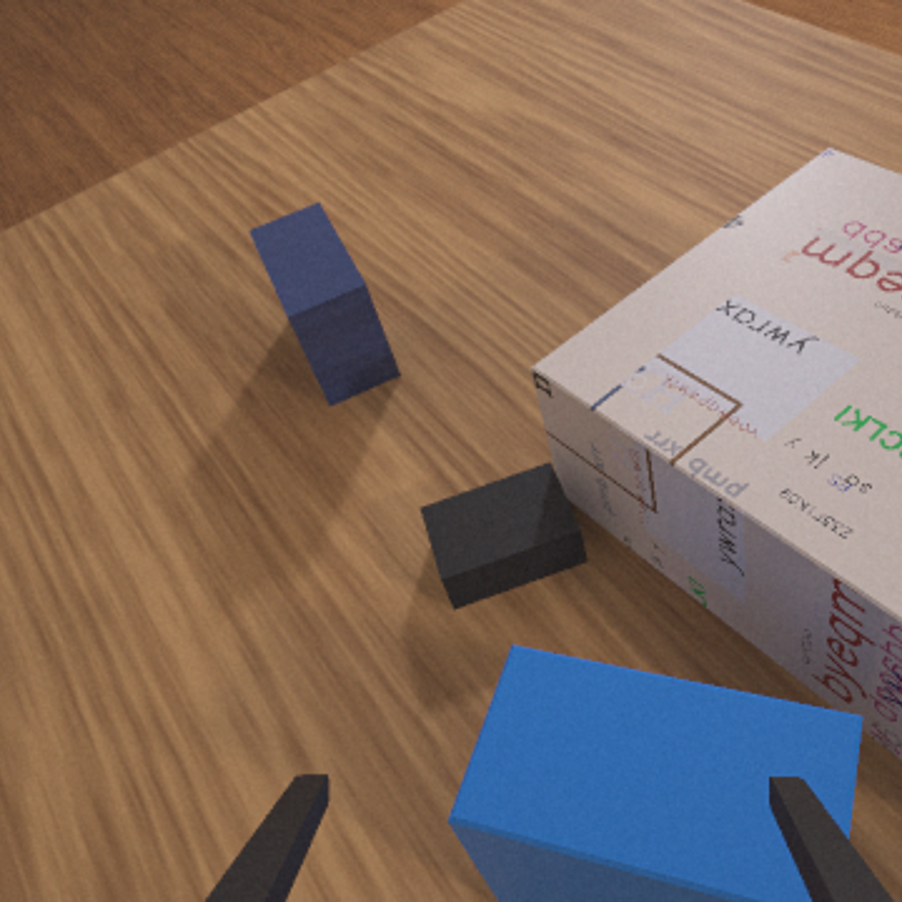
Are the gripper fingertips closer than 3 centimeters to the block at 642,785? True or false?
false
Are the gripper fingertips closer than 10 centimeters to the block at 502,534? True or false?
false
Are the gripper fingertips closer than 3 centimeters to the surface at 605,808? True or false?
false
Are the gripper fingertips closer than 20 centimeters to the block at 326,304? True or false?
false
